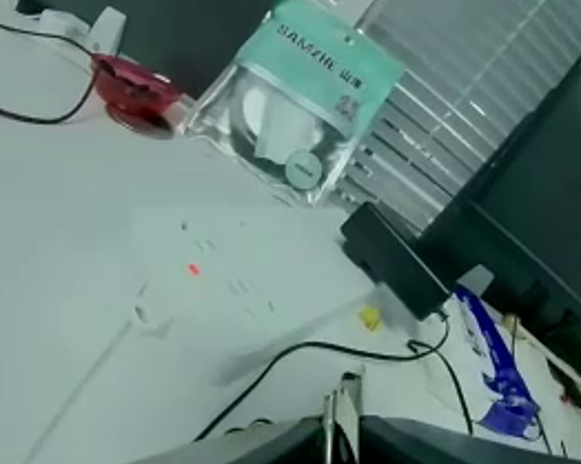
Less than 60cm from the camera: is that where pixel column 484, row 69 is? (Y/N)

Y

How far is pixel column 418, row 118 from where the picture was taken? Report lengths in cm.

38.6cm

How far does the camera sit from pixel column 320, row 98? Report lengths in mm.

346mm

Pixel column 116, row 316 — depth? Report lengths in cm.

13.7cm

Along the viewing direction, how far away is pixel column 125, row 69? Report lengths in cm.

32.5cm

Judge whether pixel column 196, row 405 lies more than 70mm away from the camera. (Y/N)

Y

